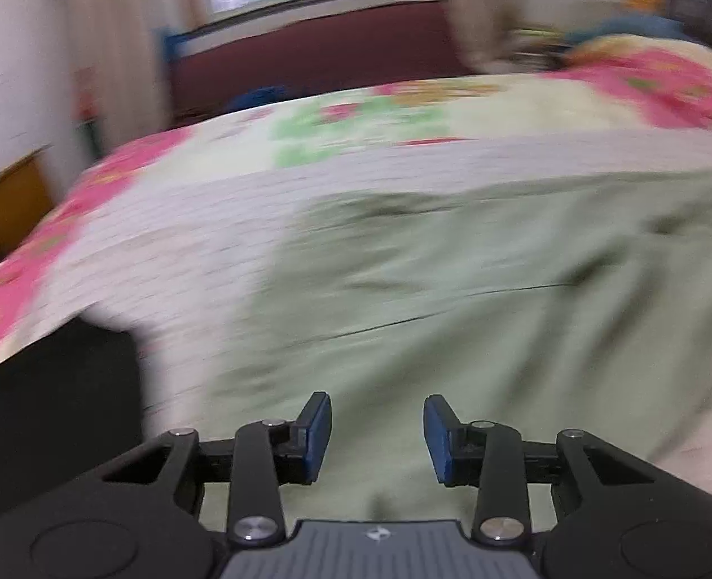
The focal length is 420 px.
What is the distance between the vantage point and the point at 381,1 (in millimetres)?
1871

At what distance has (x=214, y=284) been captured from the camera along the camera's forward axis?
15.24 inches

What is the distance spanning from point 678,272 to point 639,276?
46mm

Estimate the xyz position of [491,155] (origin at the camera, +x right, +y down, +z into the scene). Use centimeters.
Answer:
(19.4, -19.6, 56.6)

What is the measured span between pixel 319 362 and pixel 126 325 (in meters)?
0.177

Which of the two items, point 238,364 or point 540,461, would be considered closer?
point 540,461

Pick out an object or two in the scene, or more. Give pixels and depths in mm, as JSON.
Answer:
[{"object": "bed", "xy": [171, 230], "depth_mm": 495}, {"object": "pale green pants", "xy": [487, 297], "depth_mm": 274}]

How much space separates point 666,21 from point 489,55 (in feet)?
3.691

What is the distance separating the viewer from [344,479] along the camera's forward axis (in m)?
0.180

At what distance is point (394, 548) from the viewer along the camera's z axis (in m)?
0.054

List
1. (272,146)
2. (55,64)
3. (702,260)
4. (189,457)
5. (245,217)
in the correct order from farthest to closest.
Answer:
(55,64) → (272,146) → (245,217) → (702,260) → (189,457)

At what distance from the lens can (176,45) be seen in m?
1.950

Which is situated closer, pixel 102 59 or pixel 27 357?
pixel 27 357

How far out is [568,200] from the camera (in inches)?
16.36

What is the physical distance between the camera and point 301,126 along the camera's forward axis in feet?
2.889

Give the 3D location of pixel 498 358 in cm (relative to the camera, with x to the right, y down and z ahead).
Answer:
(8.5, 4.1, 24.1)

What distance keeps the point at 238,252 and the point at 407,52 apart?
189.3 centimetres

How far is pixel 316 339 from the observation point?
0.935 ft
